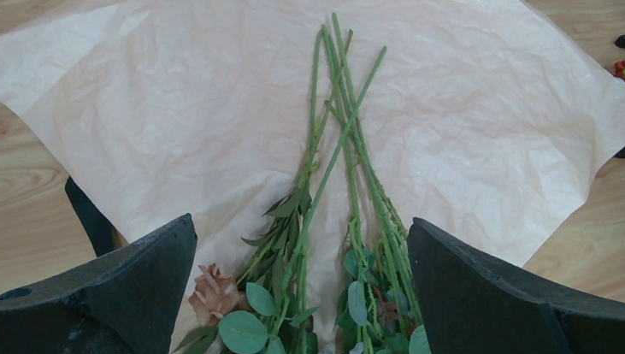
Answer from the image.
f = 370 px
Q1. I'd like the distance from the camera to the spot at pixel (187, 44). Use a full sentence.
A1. The range from the camera to the spot at pixel (187, 44) is 15.2 in.

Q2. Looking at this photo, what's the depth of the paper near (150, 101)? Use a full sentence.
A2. The camera's distance to the paper near (150, 101) comes out to 14.3 in.

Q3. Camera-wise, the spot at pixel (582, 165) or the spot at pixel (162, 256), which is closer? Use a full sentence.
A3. Between the spot at pixel (582, 165) and the spot at pixel (162, 256), the lens is nearest to the spot at pixel (162, 256).

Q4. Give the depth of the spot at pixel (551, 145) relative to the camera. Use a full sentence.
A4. The depth at the spot at pixel (551, 145) is 16.7 in.

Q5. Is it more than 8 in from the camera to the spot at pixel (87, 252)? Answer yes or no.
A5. Yes

